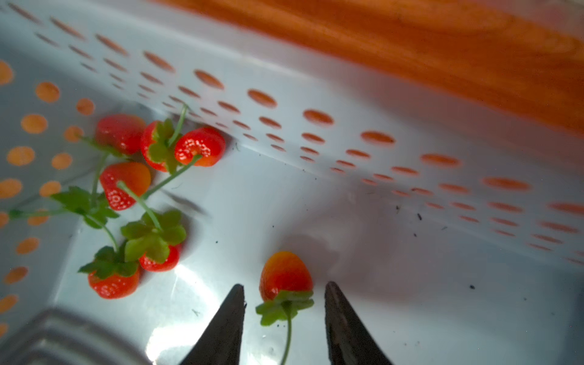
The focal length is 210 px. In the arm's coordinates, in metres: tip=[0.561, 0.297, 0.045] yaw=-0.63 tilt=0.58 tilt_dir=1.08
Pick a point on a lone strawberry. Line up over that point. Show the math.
Lone strawberry: at (284, 271)
Going straight down, the gripper lands at: (288, 292)
Offset right in the picture ≈ -0.002 m
Offset up in the picture ≈ 0.008 m
Picture right, in the arm's axes = (cos(yaw), sin(yaw)) = (cos(-0.63), sin(-0.63)) = (0.808, -0.589)
Picture up, in the arm's axes = (-sin(yaw), cos(yaw)) = (0.589, 0.808)
Move = offset right × picture right + offset up × picture up = -0.002 × (0.808, -0.589) + 0.008 × (0.589, 0.808) = (0.003, 0.008) m
Goal = tip + move = (0.561, 0.297) + (0.003, 0.008) = (0.564, 0.305) m
Distance to move = √(0.003² + 0.008²) = 0.009 m
Lined up before the move (within 0.02 m)? 0.009 < 0.02, so yes
